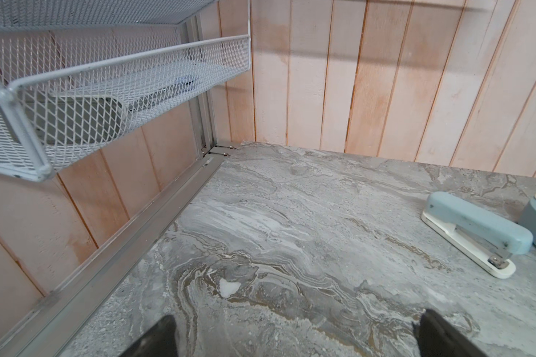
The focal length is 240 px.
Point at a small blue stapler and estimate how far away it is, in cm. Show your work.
Pixel: (476, 231)
Opposite edges: (464, 254), (485, 209)
Size in pixels = sqrt((485 - 464)^2 + (254 - 209)^2) = 50 px
Physical size ≈ 5.1 cm
Depth = focal length * physical size / size in pixels = 240 * 5.1 / 50 = 24.5 cm
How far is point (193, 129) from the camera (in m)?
0.44
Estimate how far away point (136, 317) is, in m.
0.21
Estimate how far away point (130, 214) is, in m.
0.33
